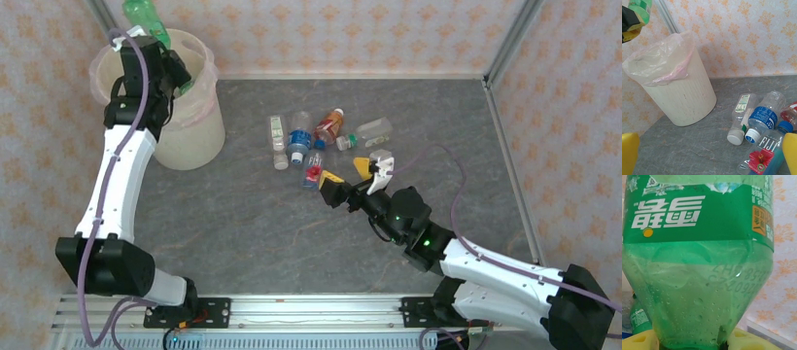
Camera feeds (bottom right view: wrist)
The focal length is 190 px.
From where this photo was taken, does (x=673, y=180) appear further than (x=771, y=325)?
No

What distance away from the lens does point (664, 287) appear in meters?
0.06

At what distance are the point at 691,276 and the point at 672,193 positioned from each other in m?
0.03

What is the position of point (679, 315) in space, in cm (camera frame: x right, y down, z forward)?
(-1.1, 1.9, 6.4)

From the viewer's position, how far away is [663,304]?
6.3 centimetres

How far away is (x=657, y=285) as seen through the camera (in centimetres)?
6.3

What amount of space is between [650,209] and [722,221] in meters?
0.03

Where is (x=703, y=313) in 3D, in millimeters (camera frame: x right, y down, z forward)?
(-2, 18, 65)

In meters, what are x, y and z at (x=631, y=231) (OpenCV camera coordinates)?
(-0.029, -0.012, 0.066)

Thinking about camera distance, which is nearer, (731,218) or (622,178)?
(731,218)

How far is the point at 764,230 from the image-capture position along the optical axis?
0.232 ft

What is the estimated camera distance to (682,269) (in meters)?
0.06

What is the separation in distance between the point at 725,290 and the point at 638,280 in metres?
0.03

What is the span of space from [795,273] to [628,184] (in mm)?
474

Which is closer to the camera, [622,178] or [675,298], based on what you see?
[675,298]

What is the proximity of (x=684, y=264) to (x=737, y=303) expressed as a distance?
2.5 cm

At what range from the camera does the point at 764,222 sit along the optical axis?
7.1 cm

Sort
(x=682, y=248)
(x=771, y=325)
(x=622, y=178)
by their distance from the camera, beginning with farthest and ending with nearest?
(x=771, y=325) > (x=622, y=178) > (x=682, y=248)

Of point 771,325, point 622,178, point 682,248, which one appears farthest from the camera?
point 771,325

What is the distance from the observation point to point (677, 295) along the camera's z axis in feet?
0.21

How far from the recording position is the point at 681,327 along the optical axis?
0.07 metres

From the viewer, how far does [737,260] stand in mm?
65
